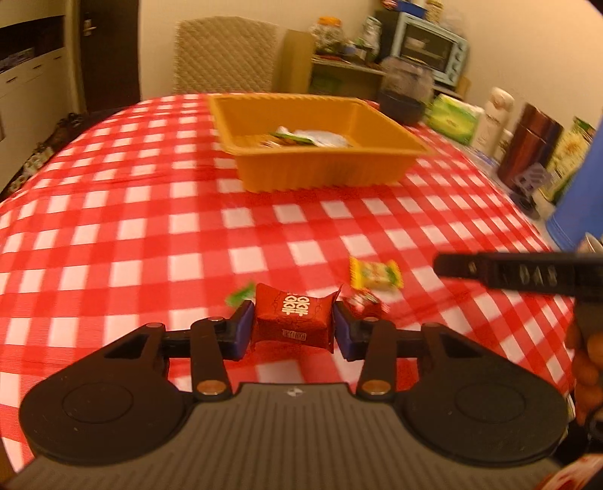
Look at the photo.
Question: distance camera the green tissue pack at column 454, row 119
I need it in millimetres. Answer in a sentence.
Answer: In camera coordinates, the green tissue pack at column 454, row 119 has a depth of 609 millimeters.

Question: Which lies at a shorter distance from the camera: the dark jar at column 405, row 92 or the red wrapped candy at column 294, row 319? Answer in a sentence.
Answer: Depth-wise, of the dark jar at column 405, row 92 and the red wrapped candy at column 294, row 319, the nearer is the red wrapped candy.

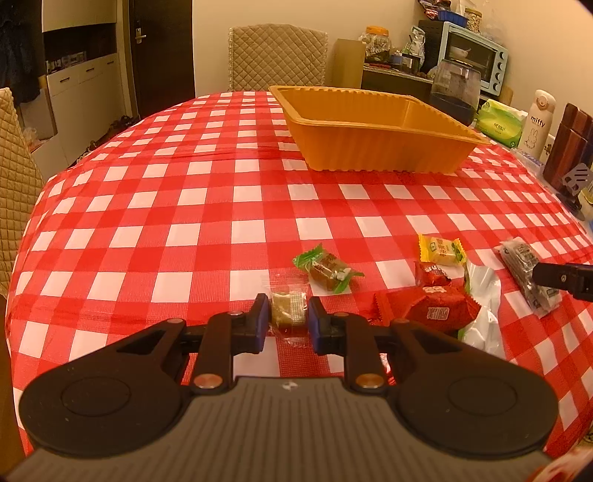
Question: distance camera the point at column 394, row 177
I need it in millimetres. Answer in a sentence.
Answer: In camera coordinates, the point at column 394, row 177 has a depth of 314 millimeters.

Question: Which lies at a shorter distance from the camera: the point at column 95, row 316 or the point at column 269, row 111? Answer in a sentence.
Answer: Depth-wise, of the point at column 95, row 316 and the point at column 269, row 111, the nearer is the point at column 95, row 316.

